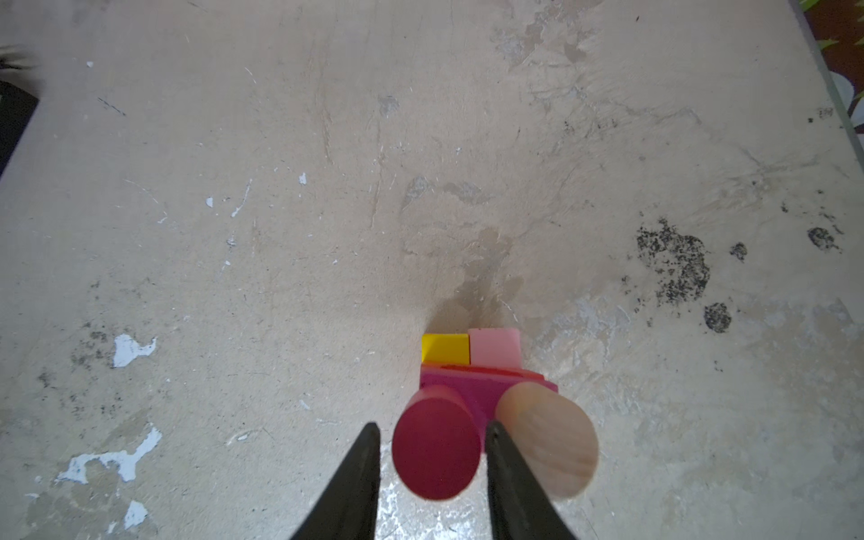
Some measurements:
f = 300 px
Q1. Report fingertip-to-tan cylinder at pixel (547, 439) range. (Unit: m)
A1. Approx. 0.040 m.

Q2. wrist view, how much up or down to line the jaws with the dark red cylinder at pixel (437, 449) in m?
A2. Down by 0.004 m.

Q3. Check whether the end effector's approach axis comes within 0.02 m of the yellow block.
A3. Nope.

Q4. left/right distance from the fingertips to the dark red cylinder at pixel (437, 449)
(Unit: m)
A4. Right by 0.003 m.

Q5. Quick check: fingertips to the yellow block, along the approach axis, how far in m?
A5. Approx. 0.079 m.

